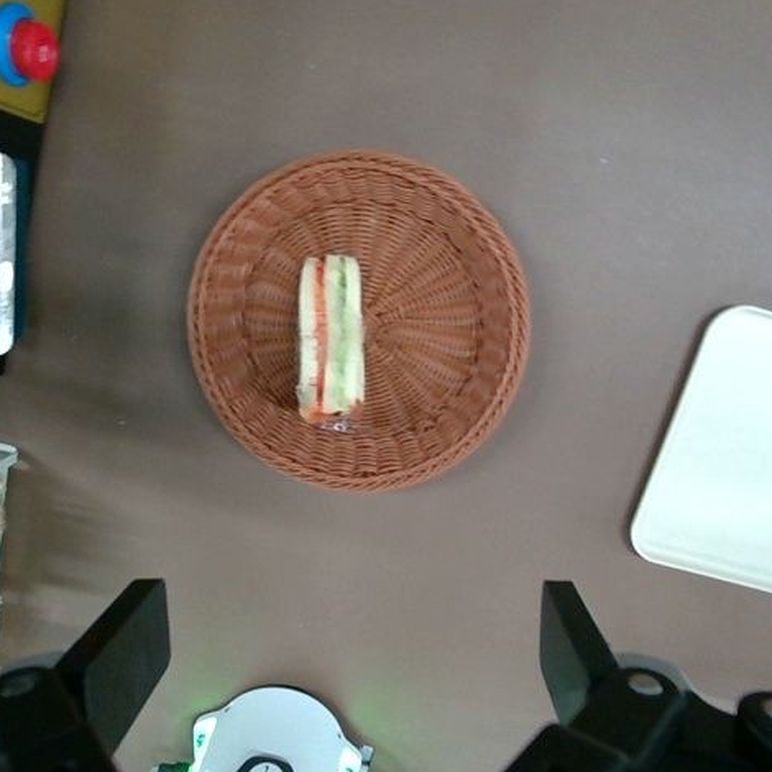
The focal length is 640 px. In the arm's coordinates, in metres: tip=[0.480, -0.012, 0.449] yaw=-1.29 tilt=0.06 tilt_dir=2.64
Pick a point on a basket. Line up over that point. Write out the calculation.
Basket: at (444, 286)
Where the gripper would land: (409, 346)
Gap right in the picture ≈ 0.032 m
Gap up in the picture ≈ 0.055 m
Picture right, in the arm's axes = (cos(yaw), sin(yaw)) = (cos(-1.29), sin(-1.29)) = (0.277, -0.961)
Picture up, in the arm's axes = (-sin(yaw), cos(yaw)) = (0.961, 0.277)
Move = gap right × picture right + gap up × picture up = 0.032 × (0.277, -0.961) + 0.055 × (0.961, 0.277) = (0.062, -0.016) m
New position = tip + move = (0.480, -0.012) + (0.062, -0.016) = (0.542, -0.028) m
Distance to move = √(0.062² + (-0.016)²) = 0.064 m
Lined up to begin with (within 0.02 m)? 0.064 ≥ 0.02, so no
